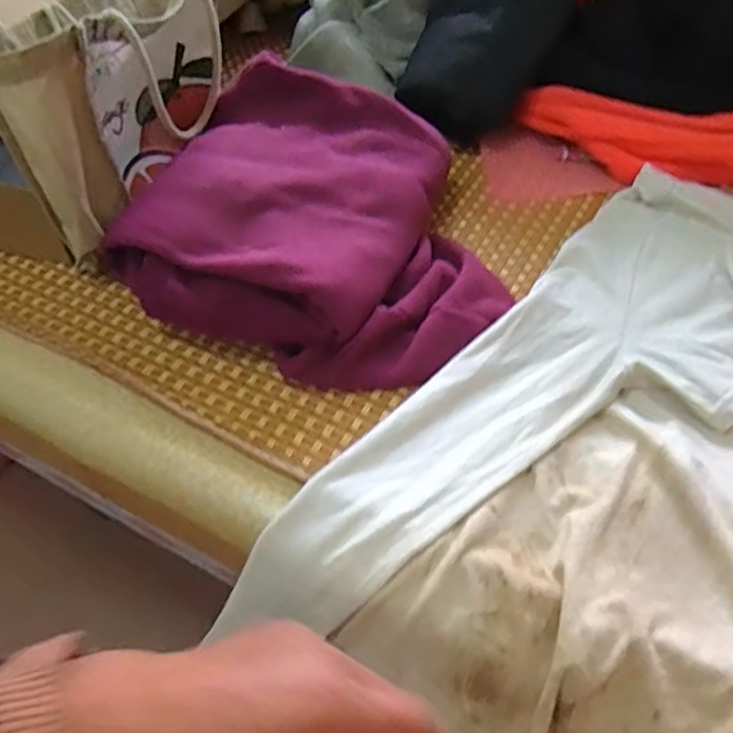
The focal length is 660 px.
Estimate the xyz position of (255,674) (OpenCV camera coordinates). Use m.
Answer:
(-0.052, 0.143, 0.306)

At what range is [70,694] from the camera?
0.29m

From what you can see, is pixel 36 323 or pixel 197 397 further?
pixel 36 323

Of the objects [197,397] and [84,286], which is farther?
[84,286]

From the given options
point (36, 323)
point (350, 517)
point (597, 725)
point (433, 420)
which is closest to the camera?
point (597, 725)

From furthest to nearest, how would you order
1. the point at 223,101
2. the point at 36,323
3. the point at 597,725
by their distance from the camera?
the point at 223,101 > the point at 36,323 > the point at 597,725

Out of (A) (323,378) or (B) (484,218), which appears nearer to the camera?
(A) (323,378)

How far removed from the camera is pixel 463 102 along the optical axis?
0.71 m

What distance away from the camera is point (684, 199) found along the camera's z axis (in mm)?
620

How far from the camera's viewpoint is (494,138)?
28.25 inches

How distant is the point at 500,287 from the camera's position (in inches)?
21.75

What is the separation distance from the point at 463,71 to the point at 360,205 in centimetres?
25.8

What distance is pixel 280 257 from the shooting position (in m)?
0.51

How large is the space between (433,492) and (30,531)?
3.332ft

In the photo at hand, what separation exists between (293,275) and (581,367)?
0.768ft

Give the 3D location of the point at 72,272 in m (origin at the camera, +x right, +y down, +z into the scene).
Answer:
(-0.271, -0.087, 0.606)

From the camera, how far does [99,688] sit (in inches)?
11.63

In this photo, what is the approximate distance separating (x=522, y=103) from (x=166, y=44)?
363 millimetres

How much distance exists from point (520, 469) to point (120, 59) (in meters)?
0.47

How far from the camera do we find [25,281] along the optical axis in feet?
2.00

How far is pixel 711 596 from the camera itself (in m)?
0.40

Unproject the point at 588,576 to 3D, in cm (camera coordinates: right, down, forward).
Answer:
(13.4, 12.7, 39.7)

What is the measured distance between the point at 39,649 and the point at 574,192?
615mm
